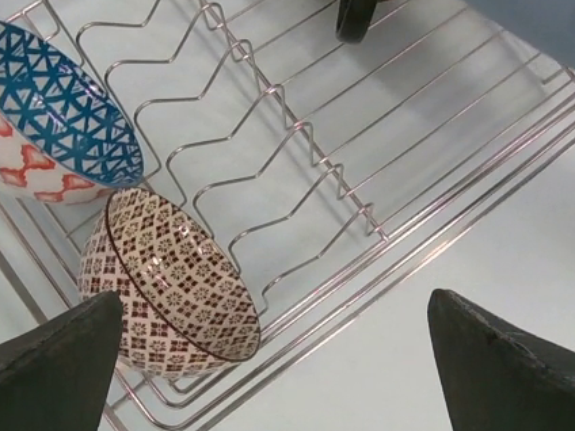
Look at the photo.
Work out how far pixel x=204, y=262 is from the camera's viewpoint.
Close to 34.3 centimeters.
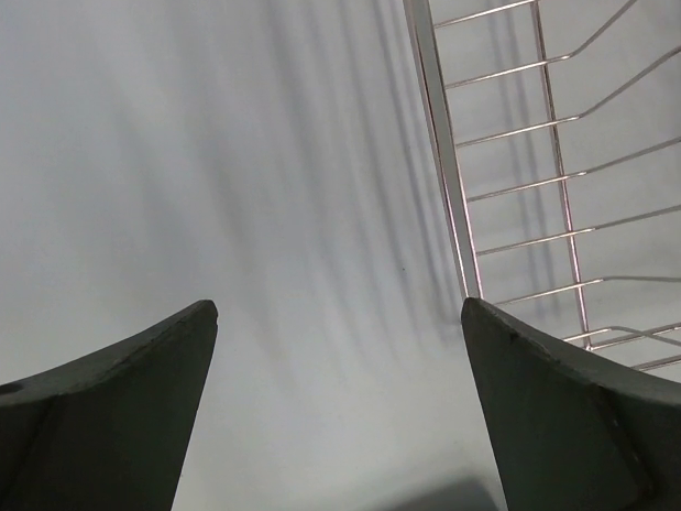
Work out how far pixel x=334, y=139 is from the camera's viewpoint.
Close to 23.8 centimeters.
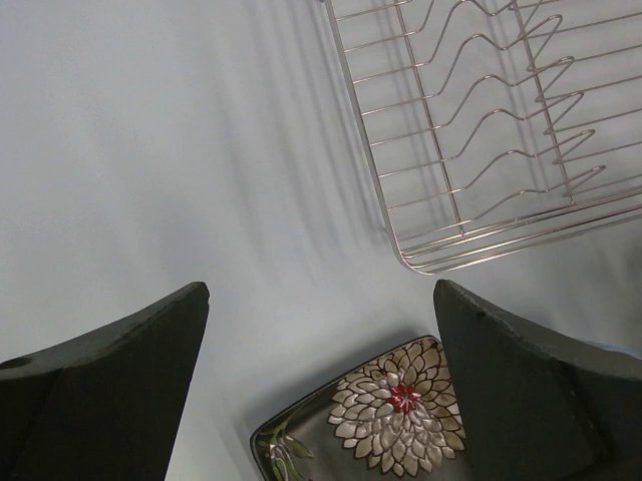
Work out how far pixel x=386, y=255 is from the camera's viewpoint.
Close to 37.1 centimeters.
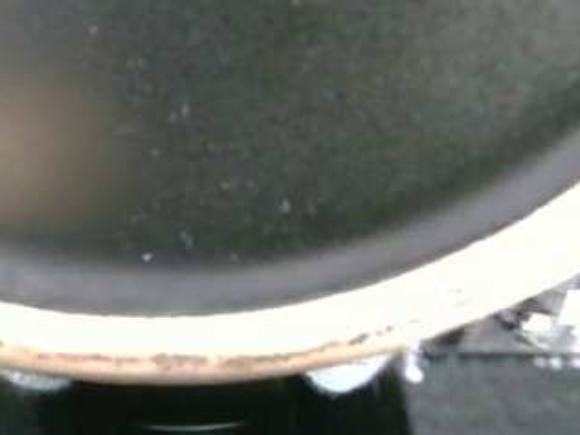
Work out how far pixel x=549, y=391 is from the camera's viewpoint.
Close to 3.5 centimeters.
